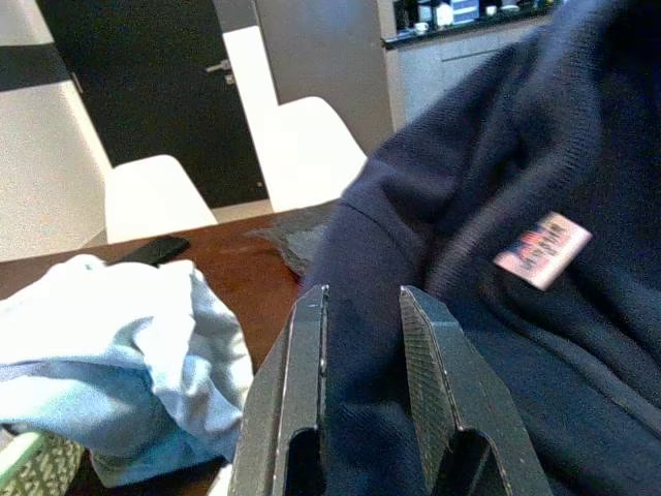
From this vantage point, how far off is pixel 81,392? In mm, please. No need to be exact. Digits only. 206
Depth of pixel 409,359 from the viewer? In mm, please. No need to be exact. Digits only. 100
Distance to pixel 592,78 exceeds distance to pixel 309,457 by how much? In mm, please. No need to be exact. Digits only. 51
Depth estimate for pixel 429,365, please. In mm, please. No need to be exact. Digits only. 83
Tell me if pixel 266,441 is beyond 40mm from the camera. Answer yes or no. Yes
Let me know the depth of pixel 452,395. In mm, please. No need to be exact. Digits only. 72
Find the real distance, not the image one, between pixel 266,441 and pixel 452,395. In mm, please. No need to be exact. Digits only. 32
